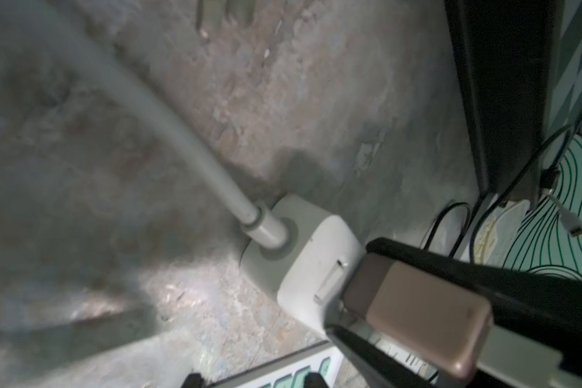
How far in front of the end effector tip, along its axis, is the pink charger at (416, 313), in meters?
0.016
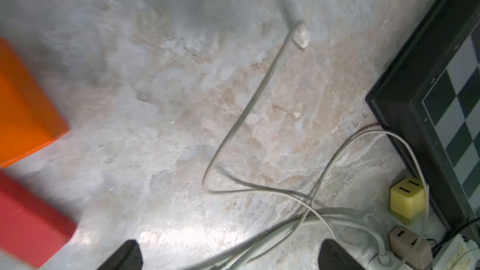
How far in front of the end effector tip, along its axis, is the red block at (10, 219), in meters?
0.030
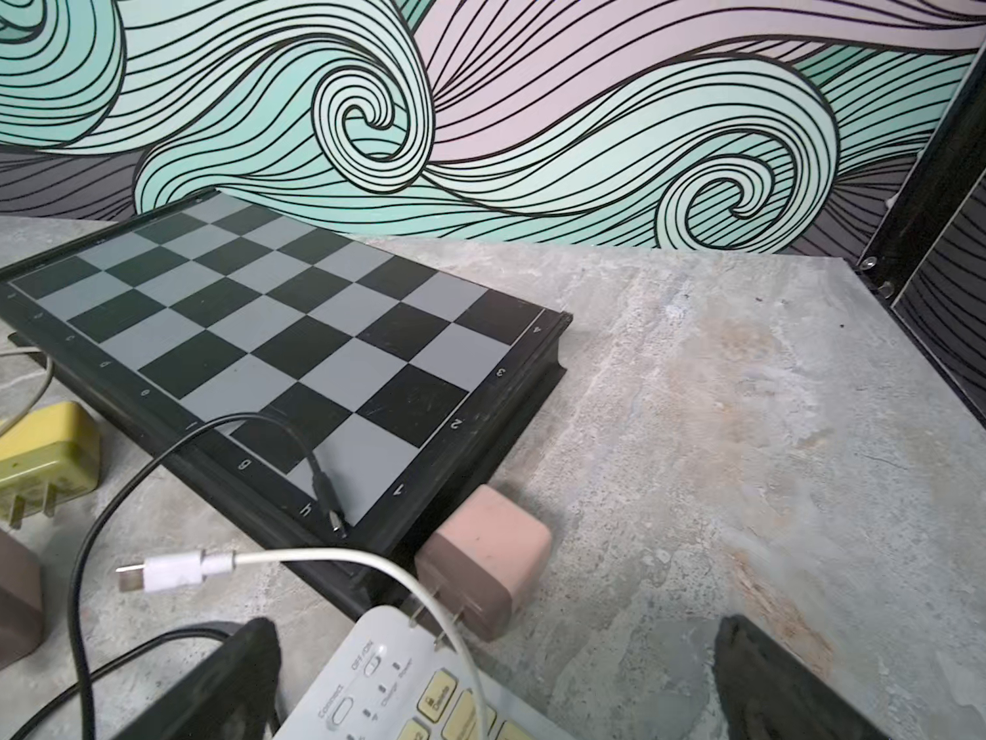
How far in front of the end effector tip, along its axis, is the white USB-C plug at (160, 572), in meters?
0.036
